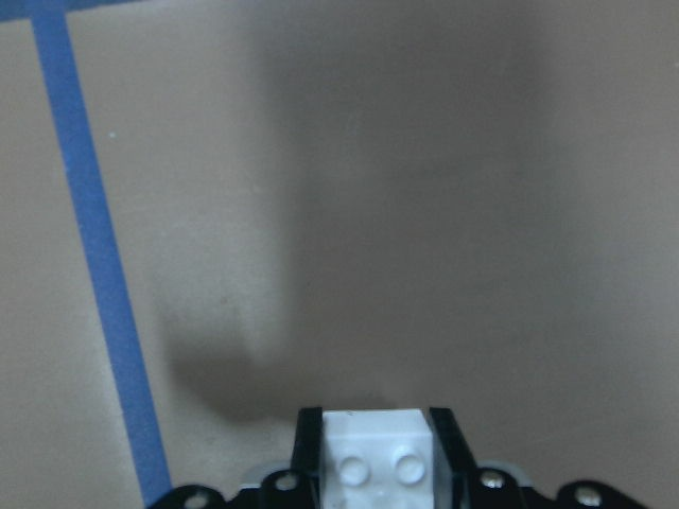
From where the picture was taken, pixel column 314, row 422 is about 0.14 metres away.
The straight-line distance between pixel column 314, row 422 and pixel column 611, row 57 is 0.16 metres.
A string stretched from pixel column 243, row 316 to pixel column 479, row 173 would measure 0.10 metres.
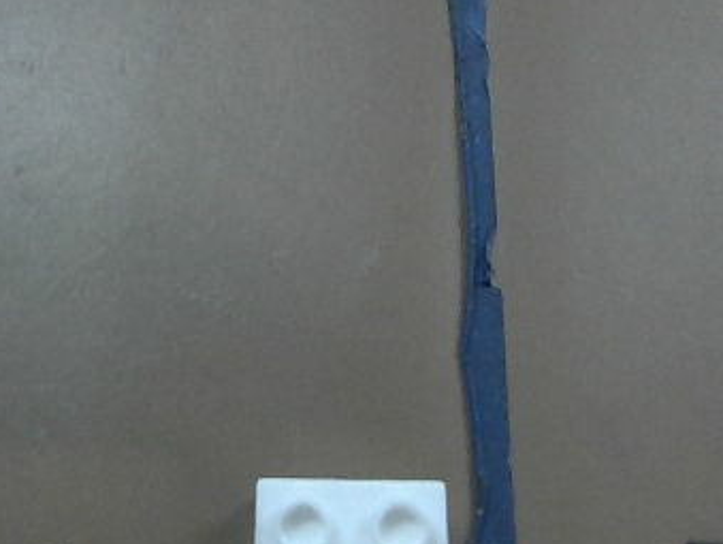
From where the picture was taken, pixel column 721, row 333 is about 0.21 metres away.
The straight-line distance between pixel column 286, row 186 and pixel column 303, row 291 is 0.02 metres.
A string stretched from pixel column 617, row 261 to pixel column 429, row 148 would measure 0.05 metres.
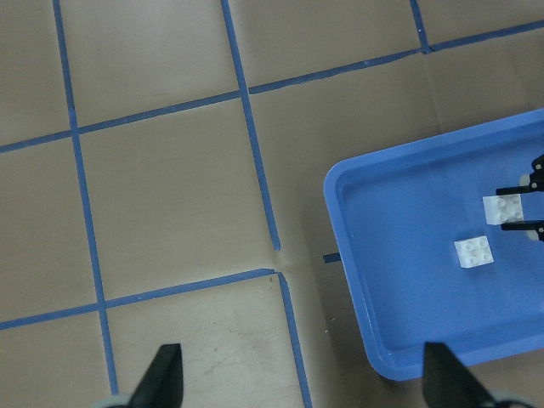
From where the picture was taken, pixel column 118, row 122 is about 0.55 metres away.
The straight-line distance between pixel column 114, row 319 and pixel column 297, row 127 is 0.35 metres.
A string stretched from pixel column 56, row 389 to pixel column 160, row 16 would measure 0.53 metres.
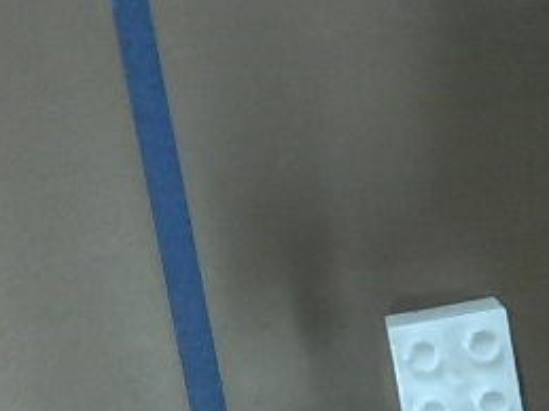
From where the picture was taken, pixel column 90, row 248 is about 0.28 metres away.
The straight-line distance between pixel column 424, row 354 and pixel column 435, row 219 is 0.04 metres.
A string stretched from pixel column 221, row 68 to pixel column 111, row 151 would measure 0.04 metres.
